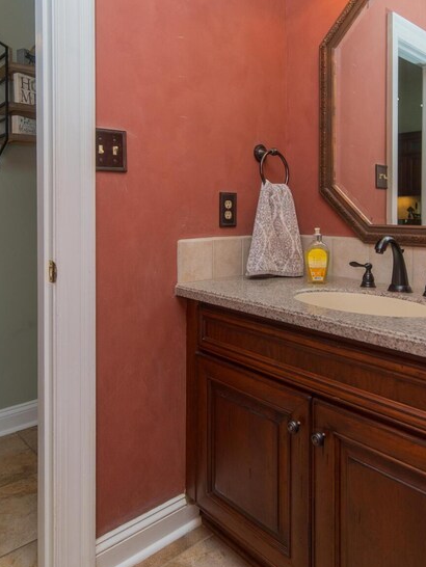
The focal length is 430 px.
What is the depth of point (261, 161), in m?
1.735
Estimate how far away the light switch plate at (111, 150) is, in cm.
130.3
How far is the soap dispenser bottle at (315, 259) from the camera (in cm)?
154.8
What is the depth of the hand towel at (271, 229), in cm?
162.2
